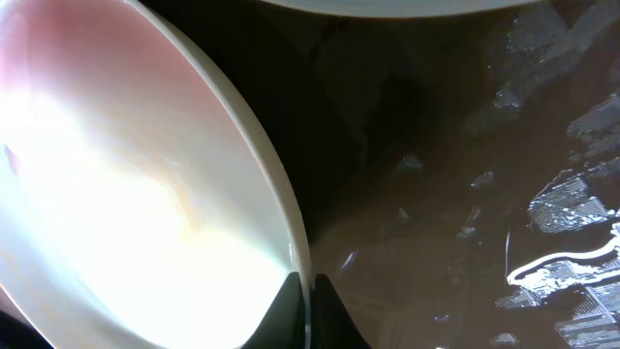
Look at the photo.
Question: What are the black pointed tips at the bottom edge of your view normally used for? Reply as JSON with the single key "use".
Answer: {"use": "gripping objects"}

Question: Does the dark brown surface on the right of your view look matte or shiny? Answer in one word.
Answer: Shiny

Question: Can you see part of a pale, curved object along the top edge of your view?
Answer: Yes, part of a pale object with a curved edge shows along the top.

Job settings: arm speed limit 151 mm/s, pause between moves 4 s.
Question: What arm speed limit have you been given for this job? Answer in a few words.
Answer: 151 mm/s

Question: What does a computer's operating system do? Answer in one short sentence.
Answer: It manages the computer's hardware and lets other programs run.

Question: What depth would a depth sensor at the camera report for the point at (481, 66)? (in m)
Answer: 0.068 meters

